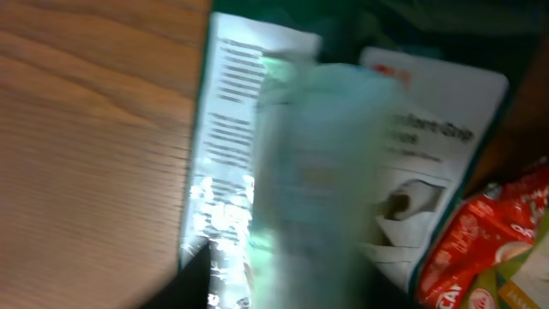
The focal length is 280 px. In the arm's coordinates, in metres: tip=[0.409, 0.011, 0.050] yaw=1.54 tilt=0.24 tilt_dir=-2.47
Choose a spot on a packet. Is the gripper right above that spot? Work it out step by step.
Packet: at (491, 232)
Where the gripper would land: (289, 190)
Offset right in the image ≈ 0.094 m
Offset up in the image ≈ -0.008 m
Image right, in the arm's axes = (cos(yaw), sin(yaw)) = (cos(1.54), sin(1.54)) = (0.031, 1.000)
Image up, in the arm's axes = (-sin(yaw), cos(yaw)) = (-1.000, 0.031)
Move = offset right · image right + offset up · image up = 0.094 · (0.031, 1.000) + (-0.008) · (-1.000, 0.031) = (0.011, 0.094) m
Target = tip + move = (0.409, 0.011) + (0.011, 0.094) = (0.420, 0.105) m
Length of the move = √(0.011² + 0.094²) = 0.095 m
Lined up (within 0.02 m)? 0.095 ≥ 0.02, so no
